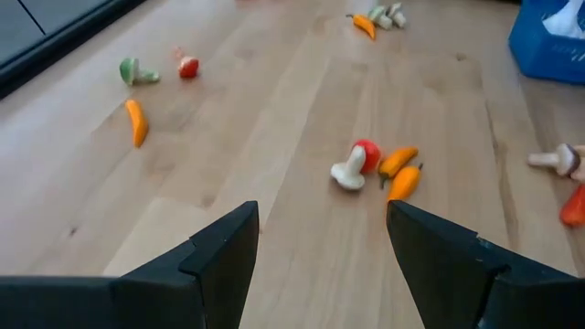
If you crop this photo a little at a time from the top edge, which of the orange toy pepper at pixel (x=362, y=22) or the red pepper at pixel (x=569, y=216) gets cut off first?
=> the orange toy pepper
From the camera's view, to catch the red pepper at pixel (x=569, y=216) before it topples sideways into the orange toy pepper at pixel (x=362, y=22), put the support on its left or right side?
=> left
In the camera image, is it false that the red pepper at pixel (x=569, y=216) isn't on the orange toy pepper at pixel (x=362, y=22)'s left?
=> no
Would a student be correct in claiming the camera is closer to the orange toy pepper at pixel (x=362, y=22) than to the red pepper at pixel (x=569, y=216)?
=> no
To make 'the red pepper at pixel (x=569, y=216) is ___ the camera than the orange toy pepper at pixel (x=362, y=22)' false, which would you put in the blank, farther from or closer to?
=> farther from
